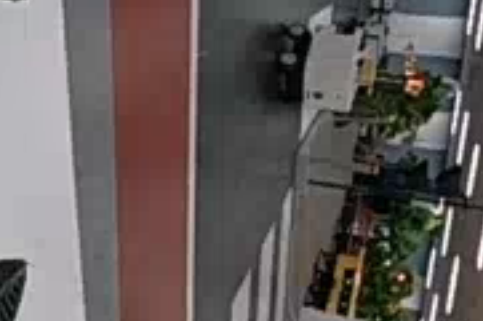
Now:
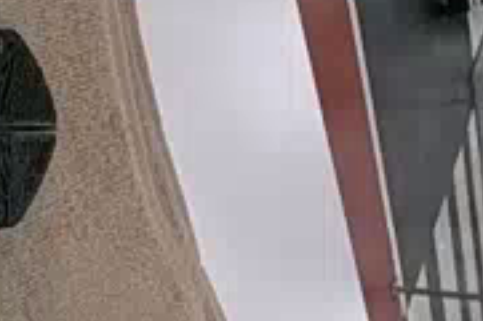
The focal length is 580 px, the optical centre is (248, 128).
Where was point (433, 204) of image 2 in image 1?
[238, 274]
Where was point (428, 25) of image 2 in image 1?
[265, 106]
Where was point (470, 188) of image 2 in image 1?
[275, 262]
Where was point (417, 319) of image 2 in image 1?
out of view
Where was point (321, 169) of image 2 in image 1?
out of view
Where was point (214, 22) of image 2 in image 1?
out of view
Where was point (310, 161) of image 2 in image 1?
out of view
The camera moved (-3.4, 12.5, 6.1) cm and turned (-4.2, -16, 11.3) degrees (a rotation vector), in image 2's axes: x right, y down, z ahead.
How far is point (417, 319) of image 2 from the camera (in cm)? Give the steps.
Same point in image 1: out of view, so can't triangulate
Depth by eye ≈ 400.3 cm
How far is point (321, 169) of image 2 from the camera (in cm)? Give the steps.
Same point in image 1: out of view, so can't triangulate
Depth by eye ≈ 48.0 cm
